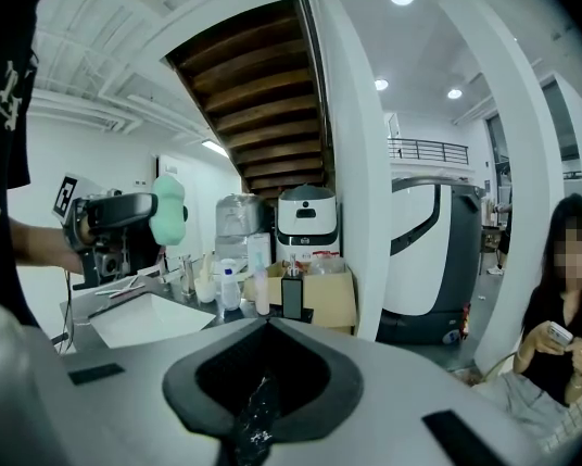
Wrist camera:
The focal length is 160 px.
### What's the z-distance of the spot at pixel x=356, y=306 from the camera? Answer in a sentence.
That's 79.5 cm.

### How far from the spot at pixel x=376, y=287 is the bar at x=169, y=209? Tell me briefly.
About 76.7 cm apart.

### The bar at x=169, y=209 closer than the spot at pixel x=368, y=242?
Yep

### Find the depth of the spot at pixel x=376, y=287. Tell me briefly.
66.4 cm or so.

